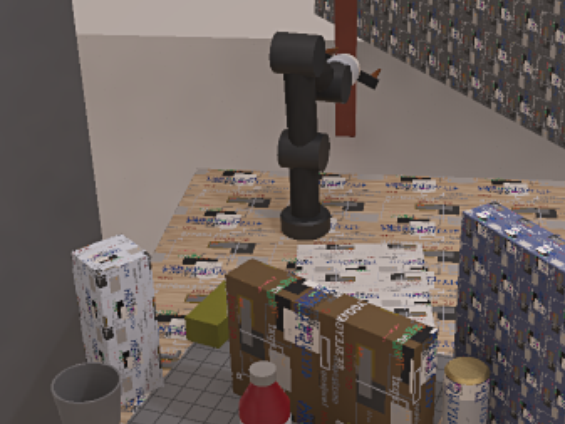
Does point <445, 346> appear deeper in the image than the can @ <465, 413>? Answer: Yep.
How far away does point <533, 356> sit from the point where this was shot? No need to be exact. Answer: As far as I can tell, point <533, 356> is 113 centimeters from the camera.
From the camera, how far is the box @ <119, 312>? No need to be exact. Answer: The box @ <119, 312> appears at a camera distance of 128 centimeters.
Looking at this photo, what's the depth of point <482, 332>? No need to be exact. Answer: As far as I can tell, point <482, 332> is 121 centimeters from the camera.
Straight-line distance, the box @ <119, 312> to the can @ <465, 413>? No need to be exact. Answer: The box @ <119, 312> and the can @ <465, 413> are 45 centimeters apart.
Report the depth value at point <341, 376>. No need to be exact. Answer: From the lens, point <341, 376> is about 120 centimeters away.
